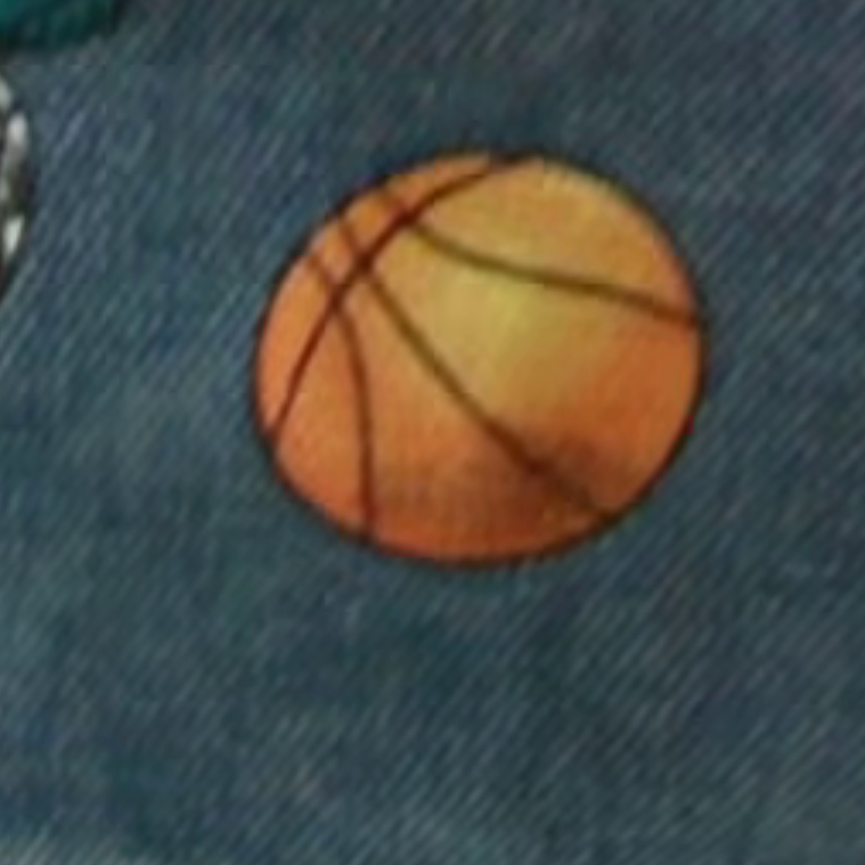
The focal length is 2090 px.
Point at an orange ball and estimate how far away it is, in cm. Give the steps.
Position in the image: (483, 360)
Edges: (258, 358), (702, 358)
Apparent size = 702 - 258 = 444 px
Physical size ≈ 2.9 cm
Distance from the camera = focal length · physical size / apparent size = 2090 · 2.9 / 444 = 13.7 cm
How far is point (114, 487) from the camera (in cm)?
14.0
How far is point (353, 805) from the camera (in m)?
0.149
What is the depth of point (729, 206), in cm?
13.3
